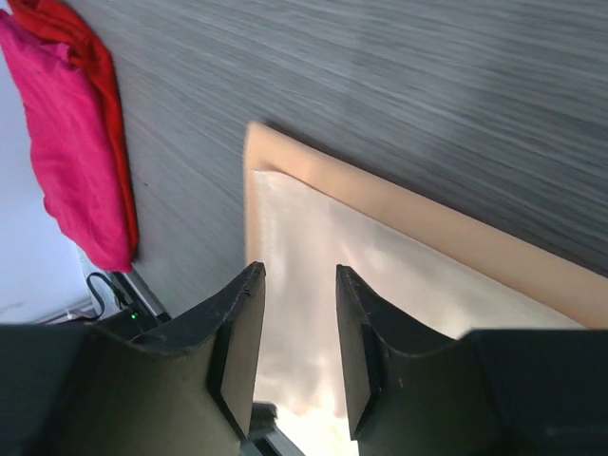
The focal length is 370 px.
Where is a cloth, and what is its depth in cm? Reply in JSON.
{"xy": [83, 185], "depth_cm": 43.8}
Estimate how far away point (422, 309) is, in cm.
16.5
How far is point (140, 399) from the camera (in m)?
0.047
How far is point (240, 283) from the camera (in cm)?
11.7
